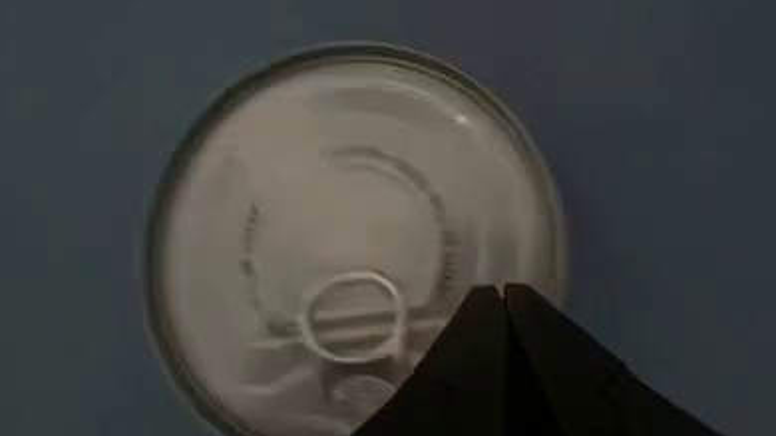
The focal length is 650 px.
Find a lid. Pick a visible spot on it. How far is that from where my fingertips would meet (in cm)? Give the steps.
Where the fingertips would meet: at (498, 307), depth: about 10.9 cm
Lid: at (357, 200), depth: about 12.6 cm
Ahead = object depth - fingertip depth = 12.6 - 10.9 = 1.7 cm
Right of the fingertips: about -2.6 cm
Down from the fingertips: about -1.8 cm
Distance = sqrt(ahead^2 + right^2 + down^2) = sqrt(1.7^2 + (-2.6)^2 + (-1.8)^2) = 3.6 cm
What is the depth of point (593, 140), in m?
0.167
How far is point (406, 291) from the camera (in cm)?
12.2
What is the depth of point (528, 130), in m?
0.168
